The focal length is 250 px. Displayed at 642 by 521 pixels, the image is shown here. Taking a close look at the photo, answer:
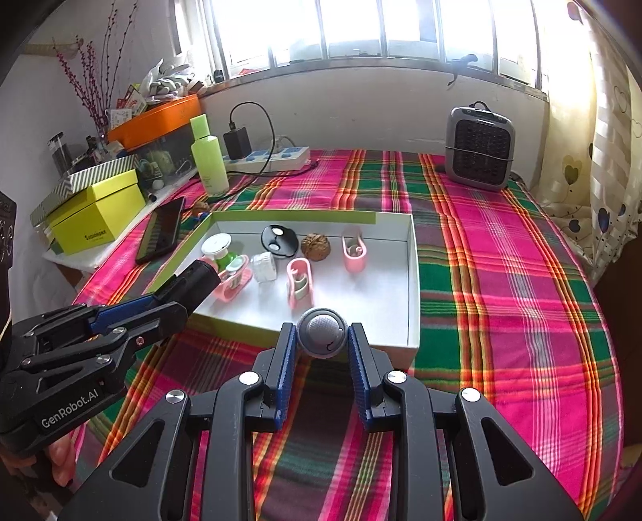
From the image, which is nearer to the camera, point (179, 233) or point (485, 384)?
point (485, 384)

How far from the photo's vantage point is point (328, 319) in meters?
0.115

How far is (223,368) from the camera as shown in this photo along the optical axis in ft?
0.580

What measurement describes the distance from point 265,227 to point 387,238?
141 millimetres

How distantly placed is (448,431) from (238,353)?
16.7 centimetres

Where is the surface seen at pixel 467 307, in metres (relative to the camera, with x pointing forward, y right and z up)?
(0.185, 0.129, -0.033)

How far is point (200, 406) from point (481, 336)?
0.199 meters

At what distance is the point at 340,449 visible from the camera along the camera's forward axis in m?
0.126

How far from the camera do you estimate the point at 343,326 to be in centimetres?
11.5

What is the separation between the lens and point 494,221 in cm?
26.9

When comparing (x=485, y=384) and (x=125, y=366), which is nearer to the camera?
(x=125, y=366)

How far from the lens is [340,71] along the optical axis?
0.439 m

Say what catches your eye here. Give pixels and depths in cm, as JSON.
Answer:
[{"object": "walnut", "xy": [316, 247], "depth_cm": 23.4}, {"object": "green bottle", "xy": [209, 156], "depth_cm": 36.0}, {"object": "black flashlight", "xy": [197, 281], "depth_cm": 14.8}, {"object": "small grey-and-white round gadget", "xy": [322, 332], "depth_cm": 11.3}, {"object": "grey heater", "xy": [480, 148], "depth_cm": 28.6}, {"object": "black phone", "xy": [163, 231], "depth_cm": 33.0}]

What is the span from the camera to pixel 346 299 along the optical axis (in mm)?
212

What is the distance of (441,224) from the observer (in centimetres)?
27.2

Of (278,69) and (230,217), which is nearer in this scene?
(230,217)

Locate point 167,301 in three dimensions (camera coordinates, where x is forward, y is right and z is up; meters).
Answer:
(0.136, -0.097, -0.020)

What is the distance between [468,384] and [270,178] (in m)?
0.432
